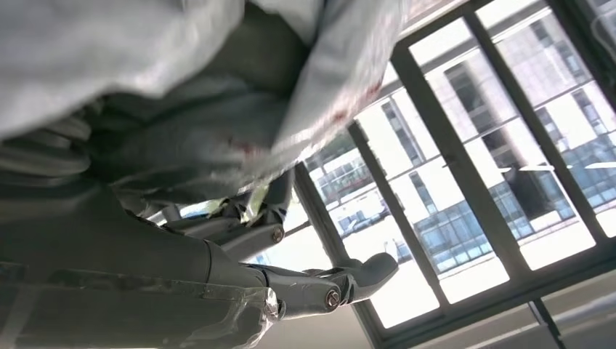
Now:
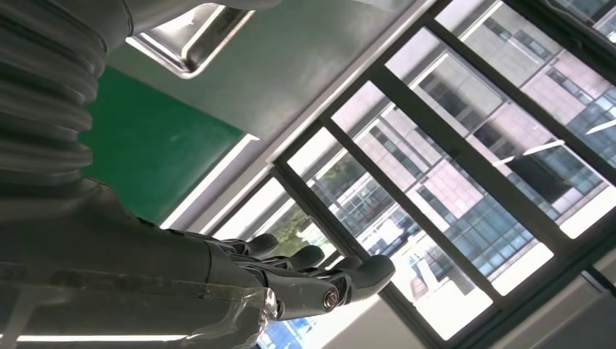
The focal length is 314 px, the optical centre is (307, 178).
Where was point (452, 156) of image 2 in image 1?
[446, 161]
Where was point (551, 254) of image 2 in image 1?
[507, 278]
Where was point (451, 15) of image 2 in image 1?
[494, 13]
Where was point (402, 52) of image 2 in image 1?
[430, 39]
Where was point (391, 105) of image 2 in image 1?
[403, 90]
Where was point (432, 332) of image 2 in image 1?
[375, 318]
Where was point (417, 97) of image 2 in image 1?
[429, 89]
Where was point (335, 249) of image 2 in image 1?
[307, 218]
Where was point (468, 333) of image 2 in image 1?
[407, 327]
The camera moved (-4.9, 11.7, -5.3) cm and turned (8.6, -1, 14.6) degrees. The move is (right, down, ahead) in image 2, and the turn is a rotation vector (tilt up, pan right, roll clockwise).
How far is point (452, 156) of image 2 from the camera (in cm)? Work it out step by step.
Same point in image 1: (446, 161)
Lens distortion: small
Without the rotation = (446, 161) rotated by (-8.6, 1, -14.6) degrees = (449, 172)
Parallax in y = 172 - 156 = 16 px
Pixels from centre = 172 - 178 = -6 px
Depth = (focal length · move down - pixels from centre · move ahead) / parallax = (314 · 11.7 - (-6) · (-5.3)) / 16 = (3673.8 - 31.8) / 16 = 3642 / 16 = 227.6 cm
